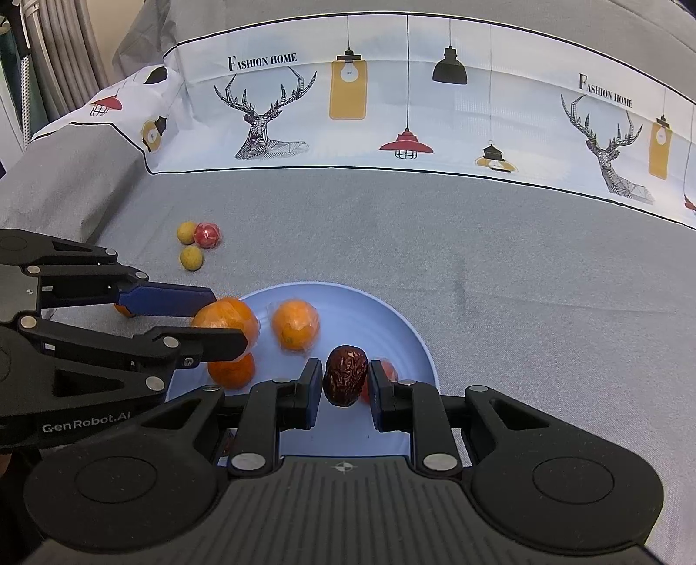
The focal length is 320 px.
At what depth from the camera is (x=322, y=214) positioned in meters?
0.371

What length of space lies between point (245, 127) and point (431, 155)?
328 millimetres

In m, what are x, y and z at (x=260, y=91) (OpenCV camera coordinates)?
(-0.149, -0.357, 0.492)

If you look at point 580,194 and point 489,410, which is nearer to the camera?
point 489,410

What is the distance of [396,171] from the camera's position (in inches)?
16.48

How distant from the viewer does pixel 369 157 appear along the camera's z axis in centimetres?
44.6

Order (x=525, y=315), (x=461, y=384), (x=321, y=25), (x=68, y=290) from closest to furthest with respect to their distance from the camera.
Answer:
(x=68, y=290), (x=461, y=384), (x=525, y=315), (x=321, y=25)

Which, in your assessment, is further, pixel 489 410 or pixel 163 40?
pixel 163 40

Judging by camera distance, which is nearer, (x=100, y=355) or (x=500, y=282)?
(x=100, y=355)

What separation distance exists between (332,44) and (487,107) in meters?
0.274

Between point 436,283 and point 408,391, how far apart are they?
0.205m

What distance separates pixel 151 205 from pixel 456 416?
0.497m

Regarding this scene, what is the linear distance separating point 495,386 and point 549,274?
144mm

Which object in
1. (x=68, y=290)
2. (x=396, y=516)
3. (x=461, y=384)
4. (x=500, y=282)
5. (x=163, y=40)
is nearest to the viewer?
(x=396, y=516)

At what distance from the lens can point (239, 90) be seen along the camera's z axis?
0.492 meters

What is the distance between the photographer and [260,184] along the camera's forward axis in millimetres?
427

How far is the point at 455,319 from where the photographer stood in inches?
10.56

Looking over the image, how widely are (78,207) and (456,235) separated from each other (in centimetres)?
49.3

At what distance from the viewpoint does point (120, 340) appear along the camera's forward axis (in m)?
0.103

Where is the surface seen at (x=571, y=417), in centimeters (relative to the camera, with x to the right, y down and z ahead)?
(17.9, 9.9, 19.7)

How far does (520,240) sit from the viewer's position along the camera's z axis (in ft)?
1.052

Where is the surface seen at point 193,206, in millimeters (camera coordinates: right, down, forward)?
(-209, -118, 408)

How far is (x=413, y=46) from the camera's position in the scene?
0.405 m
